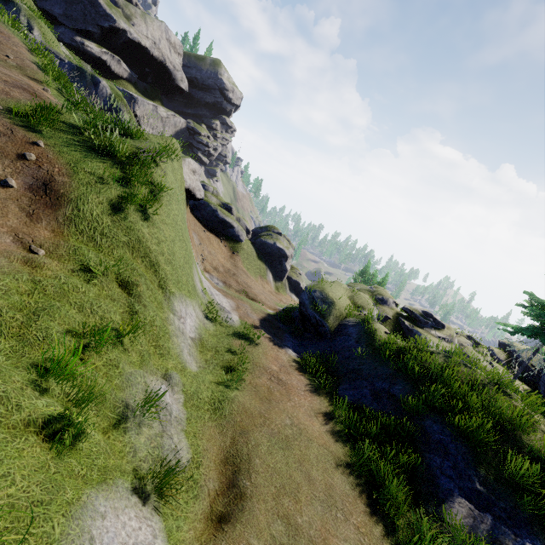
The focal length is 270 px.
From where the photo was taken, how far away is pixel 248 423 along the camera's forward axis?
781 cm

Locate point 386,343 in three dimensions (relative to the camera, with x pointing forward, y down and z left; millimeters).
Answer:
(12922, 3372, -5391)

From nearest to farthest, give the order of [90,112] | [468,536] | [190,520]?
[190,520]
[468,536]
[90,112]

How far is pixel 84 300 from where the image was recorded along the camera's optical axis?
19.3ft

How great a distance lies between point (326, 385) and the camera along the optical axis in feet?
37.6

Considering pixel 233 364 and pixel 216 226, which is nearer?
pixel 233 364

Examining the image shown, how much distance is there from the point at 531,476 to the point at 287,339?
10.0 metres

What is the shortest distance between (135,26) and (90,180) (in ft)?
177

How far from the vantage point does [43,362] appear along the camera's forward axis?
448 cm

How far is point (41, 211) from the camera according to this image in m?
6.39

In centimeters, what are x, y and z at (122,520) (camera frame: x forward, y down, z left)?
(405, 369, 223)

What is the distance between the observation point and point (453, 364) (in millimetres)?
10828

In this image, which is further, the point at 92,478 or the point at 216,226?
the point at 216,226

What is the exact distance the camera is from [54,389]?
429 cm

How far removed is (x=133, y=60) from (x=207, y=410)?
60631 millimetres

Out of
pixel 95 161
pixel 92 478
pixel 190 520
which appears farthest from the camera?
pixel 95 161

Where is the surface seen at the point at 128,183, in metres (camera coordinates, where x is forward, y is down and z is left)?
(8.88, -2.90, 4.70)

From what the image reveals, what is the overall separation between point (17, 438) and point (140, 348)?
10.8 feet

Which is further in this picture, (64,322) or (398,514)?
(398,514)

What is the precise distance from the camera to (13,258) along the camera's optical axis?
519 centimetres

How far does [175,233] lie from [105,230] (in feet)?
12.3

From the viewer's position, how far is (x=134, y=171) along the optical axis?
916cm

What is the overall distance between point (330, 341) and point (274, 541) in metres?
10.0
